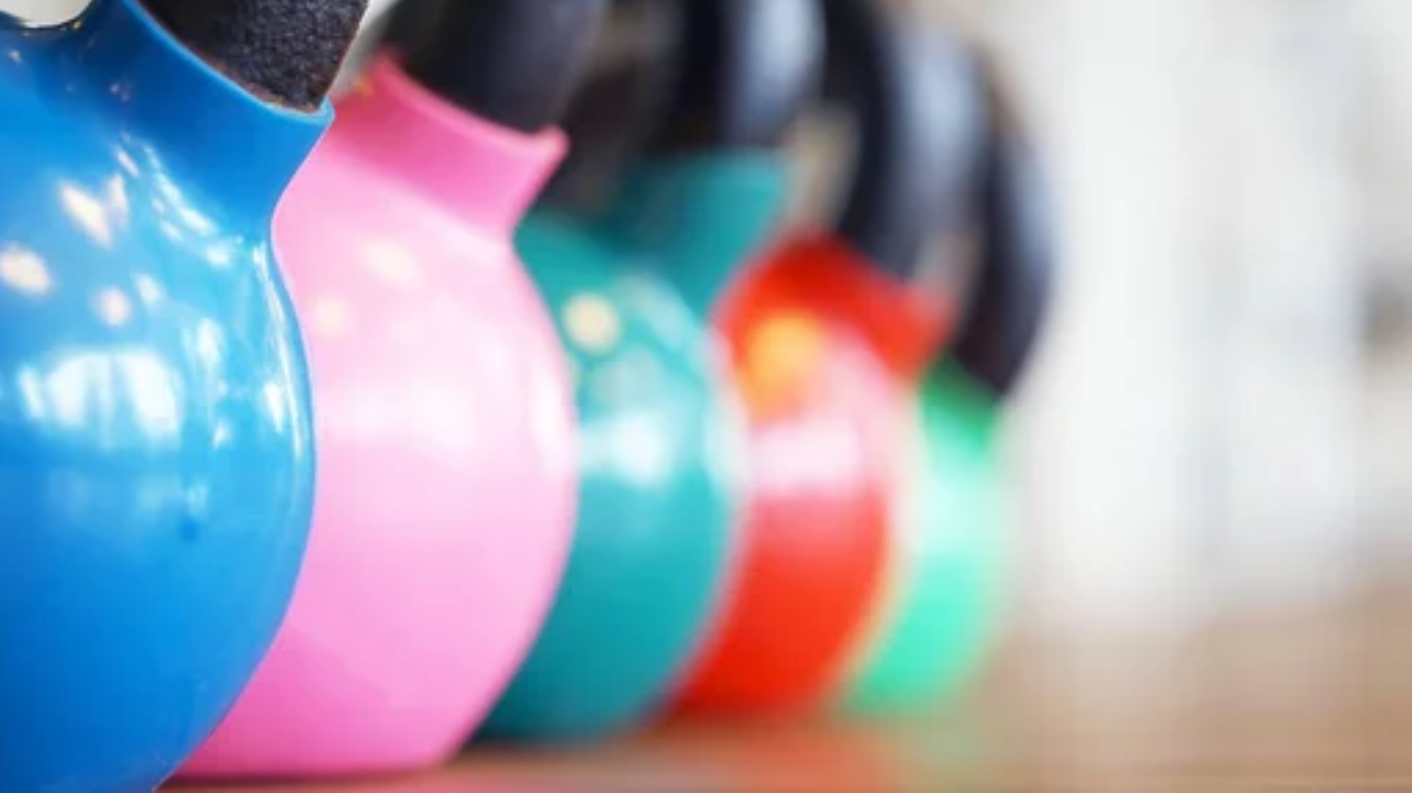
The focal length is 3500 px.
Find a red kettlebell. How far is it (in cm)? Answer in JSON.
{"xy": [844, 346], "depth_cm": 101.6}
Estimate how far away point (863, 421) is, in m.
0.994
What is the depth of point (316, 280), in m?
0.771
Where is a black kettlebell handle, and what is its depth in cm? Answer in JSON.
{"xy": [891, 100], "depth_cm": 100.4}
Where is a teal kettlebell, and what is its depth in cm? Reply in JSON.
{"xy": [659, 280], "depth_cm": 94.3}
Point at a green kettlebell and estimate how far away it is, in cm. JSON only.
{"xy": [965, 448], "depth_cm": 108.2}
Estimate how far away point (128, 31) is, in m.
0.682
